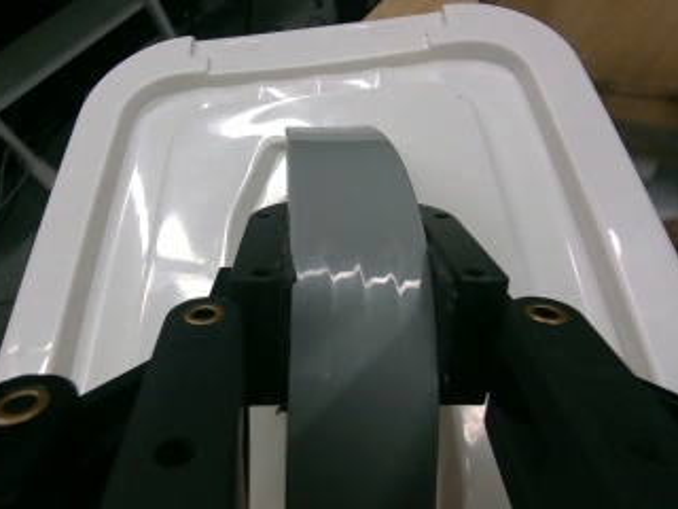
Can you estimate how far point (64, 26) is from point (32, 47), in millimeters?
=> around 150 mm
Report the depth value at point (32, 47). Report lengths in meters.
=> around 1.668 m
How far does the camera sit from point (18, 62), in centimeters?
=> around 163.0 cm
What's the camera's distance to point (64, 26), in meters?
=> around 1.727 m
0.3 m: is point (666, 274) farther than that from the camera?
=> no
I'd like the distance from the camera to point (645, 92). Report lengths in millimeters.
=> around 379 mm
